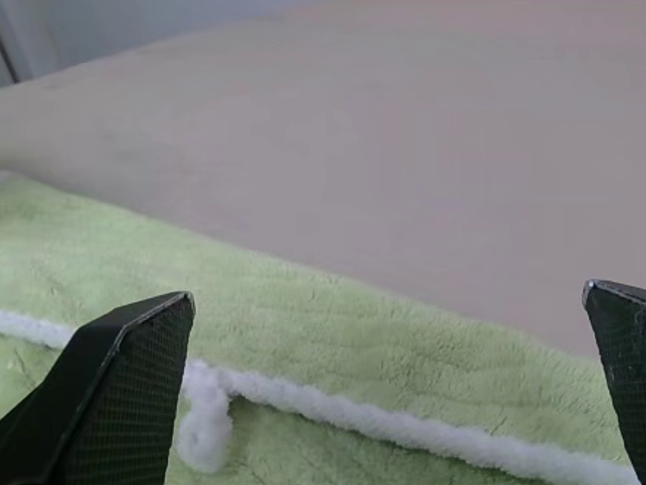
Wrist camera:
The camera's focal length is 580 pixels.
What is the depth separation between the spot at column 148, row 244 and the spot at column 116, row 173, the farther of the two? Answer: 11.1 centimeters
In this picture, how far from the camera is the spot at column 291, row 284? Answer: 21.9 centimeters
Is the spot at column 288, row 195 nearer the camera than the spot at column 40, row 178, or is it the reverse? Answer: the spot at column 288, row 195
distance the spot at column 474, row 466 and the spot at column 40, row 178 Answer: 34.9 centimeters
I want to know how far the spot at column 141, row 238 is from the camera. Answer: 27.1 centimeters
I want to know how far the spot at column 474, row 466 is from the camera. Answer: 14.6 centimeters
